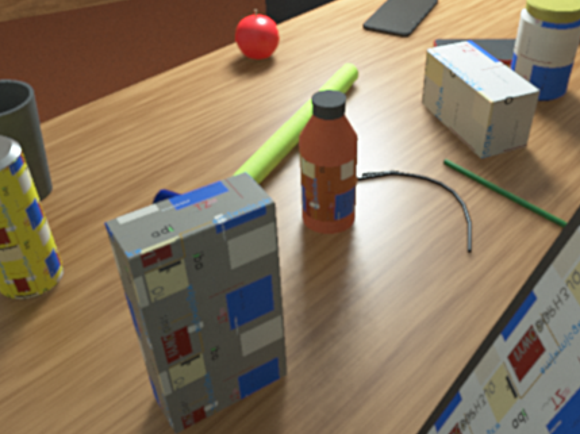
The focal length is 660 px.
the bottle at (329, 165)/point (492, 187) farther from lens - point (492, 187)
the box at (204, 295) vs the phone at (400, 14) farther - the phone
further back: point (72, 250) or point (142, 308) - point (72, 250)
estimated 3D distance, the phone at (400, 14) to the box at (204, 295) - 73 cm
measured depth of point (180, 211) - 39 cm
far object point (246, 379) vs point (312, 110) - point (312, 110)
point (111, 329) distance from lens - 54 cm
